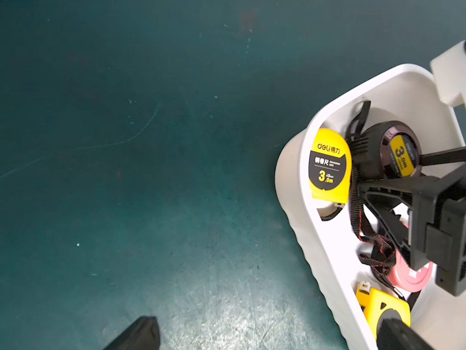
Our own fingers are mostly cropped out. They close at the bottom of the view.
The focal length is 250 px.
How much space is there between your fingertips and the black round label at [327, 167]?
Answer: around 13.2 centimeters
